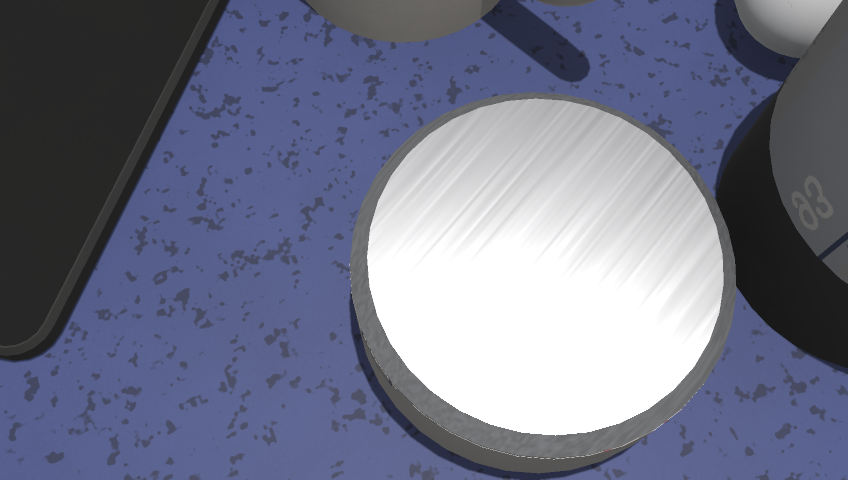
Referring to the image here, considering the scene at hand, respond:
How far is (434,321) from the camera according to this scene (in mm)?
194

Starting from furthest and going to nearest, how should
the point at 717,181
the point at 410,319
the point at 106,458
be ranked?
the point at 717,181 > the point at 106,458 > the point at 410,319

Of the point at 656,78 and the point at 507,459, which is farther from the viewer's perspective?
the point at 656,78

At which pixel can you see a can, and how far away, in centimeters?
(540, 281), 19.7 centimeters

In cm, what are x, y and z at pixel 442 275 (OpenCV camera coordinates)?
(0.4, 0.8, 19.7)

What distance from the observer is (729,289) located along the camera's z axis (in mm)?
198

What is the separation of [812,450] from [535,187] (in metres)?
0.093

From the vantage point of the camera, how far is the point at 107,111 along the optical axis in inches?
9.49

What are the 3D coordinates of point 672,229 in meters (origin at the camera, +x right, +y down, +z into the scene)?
(0.054, -0.002, 0.201)

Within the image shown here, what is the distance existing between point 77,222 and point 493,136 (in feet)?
0.349

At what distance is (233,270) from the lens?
0.234 m

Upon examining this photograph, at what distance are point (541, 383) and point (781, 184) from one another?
0.067 metres

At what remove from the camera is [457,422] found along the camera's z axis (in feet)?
0.618

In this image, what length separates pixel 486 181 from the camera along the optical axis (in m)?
0.205

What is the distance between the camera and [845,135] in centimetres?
16.9

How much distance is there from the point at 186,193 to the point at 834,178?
0.510 feet

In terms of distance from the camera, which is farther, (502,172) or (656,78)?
(656,78)

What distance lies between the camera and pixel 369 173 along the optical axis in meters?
0.244
